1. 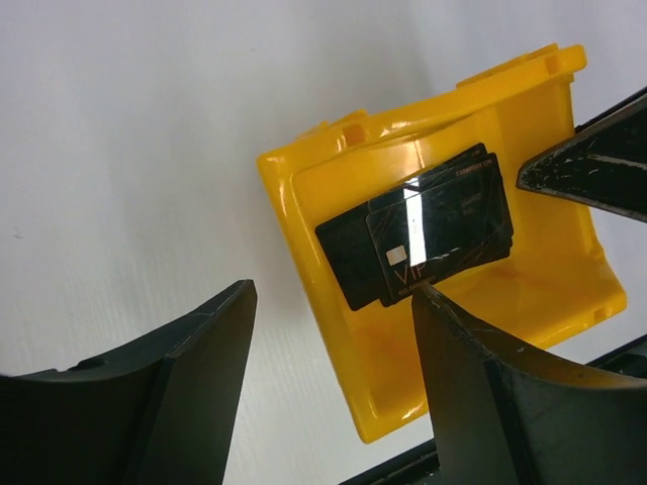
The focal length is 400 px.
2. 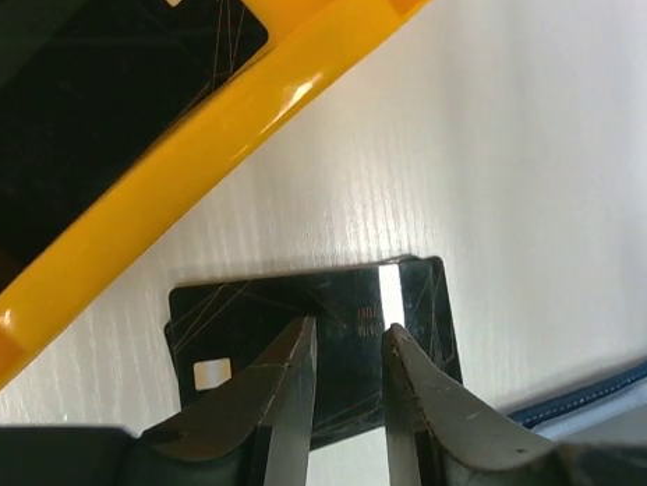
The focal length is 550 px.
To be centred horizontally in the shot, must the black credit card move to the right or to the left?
right
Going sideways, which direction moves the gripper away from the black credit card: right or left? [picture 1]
left
